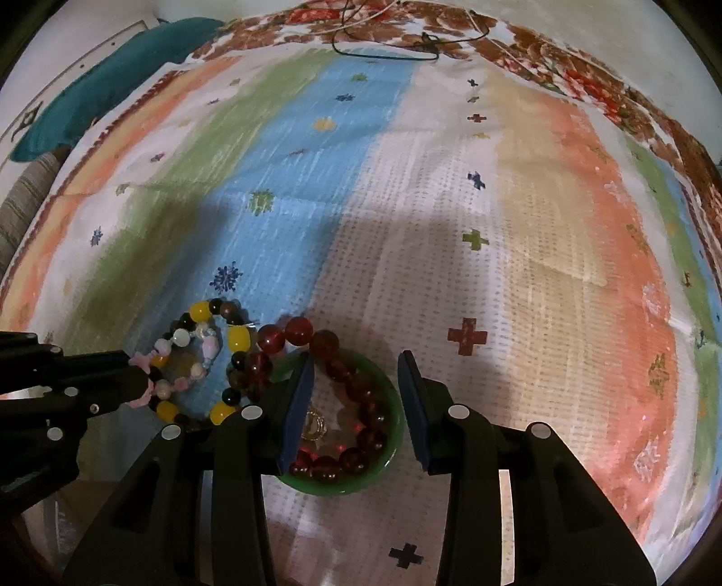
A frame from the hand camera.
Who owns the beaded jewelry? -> I can't tell from the photo who owns it.
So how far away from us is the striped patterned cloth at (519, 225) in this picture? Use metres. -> 0.162m.
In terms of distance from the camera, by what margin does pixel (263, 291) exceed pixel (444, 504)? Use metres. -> 0.052m.
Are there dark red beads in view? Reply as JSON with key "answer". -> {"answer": "yes"}
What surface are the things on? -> a striped, patterned cloth
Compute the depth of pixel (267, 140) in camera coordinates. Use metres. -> 0.214m.
